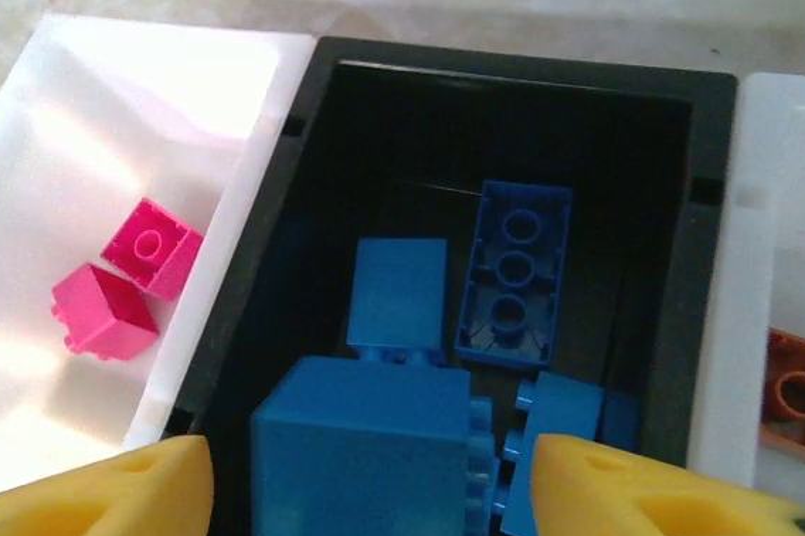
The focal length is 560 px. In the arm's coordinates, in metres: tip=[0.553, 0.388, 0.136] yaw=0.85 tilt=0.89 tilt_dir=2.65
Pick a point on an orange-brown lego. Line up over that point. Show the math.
Orange-brown lego: at (797, 396)
Spot straight below the gripper: (457, 478)
Offset right in the picture ≈ 0.103 m
Offset up in the picture ≈ 0.021 m
Picture right, in the arm's axes = (cos(yaw), sin(yaw)) = (cos(0.85), sin(0.85)) = (0.660, 0.751)
Picture up, in the arm's axes = (-sin(yaw), cos(yaw)) = (-0.751, 0.660)
Move = offset right × picture right + offset up × picture up = 0.103 × (0.660, 0.751) + 0.021 × (-0.751, 0.660) = (0.052, 0.091) m
Target = tip + move = (0.553, 0.388) + (0.052, 0.091) = (0.605, 0.479) m
Length of the move = √(0.052² + 0.091²) = 0.105 m
Lined up to begin with (within 0.02 m)? 0.105 ≥ 0.02, so no
